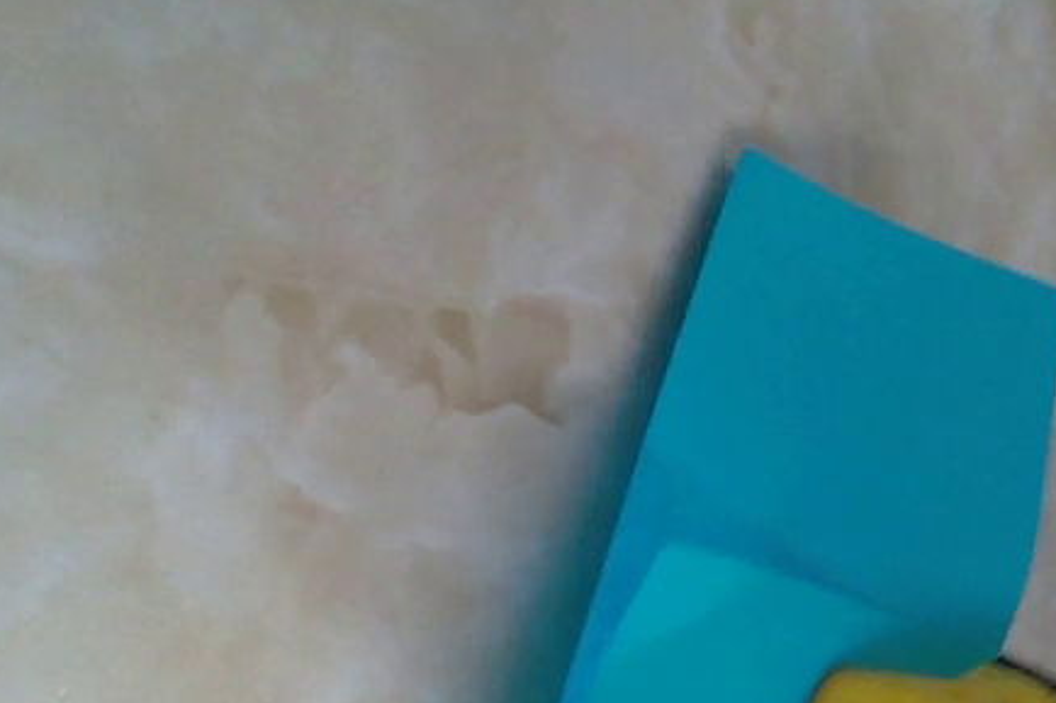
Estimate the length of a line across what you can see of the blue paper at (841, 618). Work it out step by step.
Physical span: about 9.2 cm
Opposite edges: (612, 545), (978, 662)
Apparent span = sqrt((978 - 612)^2 + (662 - 545)^2) = 384 px
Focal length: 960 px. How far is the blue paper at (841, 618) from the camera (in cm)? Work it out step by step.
Distance from the camera = focal length * physical span / apparent span = 960 * 9.2 / 384 = 23.0 cm
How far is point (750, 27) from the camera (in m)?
0.241
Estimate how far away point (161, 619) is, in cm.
16.0
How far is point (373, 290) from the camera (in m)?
0.176
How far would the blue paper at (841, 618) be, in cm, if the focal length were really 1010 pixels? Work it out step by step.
Distance from the camera = focal length * physical span / apparent span = 1010 * 9.2 / 384 = 24.2 cm
